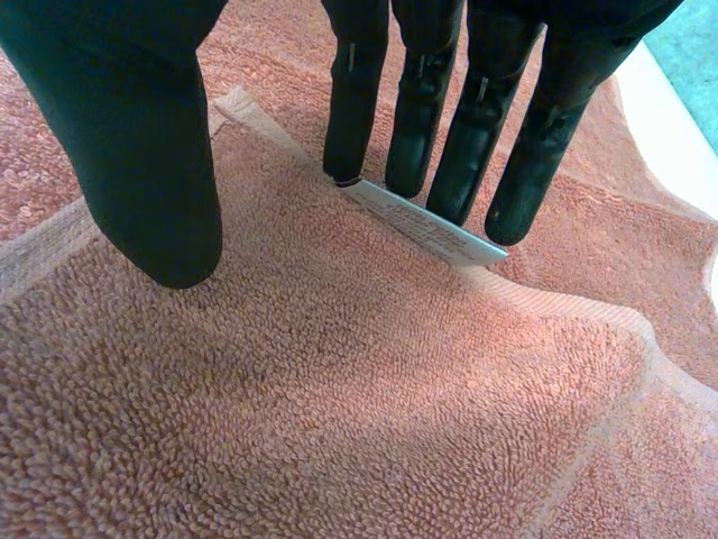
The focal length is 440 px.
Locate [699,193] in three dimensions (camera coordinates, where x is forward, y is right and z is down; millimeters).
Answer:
(436, 343, -72)

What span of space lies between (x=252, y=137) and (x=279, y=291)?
0.202ft

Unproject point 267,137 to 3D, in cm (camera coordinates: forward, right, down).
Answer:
(16.8, -3.3, -4.9)

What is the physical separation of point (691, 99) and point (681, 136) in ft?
0.424

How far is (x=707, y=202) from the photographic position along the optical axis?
43.4 centimetres

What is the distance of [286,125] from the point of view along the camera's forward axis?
0.174 meters

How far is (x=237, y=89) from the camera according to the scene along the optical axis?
171 millimetres

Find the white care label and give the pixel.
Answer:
(421, 225)

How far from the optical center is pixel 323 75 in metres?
0.194

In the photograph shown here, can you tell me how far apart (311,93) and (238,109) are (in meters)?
0.035

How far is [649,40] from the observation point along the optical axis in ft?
2.094

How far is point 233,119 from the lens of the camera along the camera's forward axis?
0.540ft

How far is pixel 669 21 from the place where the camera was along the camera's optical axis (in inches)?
24.37

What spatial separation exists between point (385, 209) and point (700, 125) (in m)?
0.612

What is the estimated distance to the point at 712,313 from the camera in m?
0.279
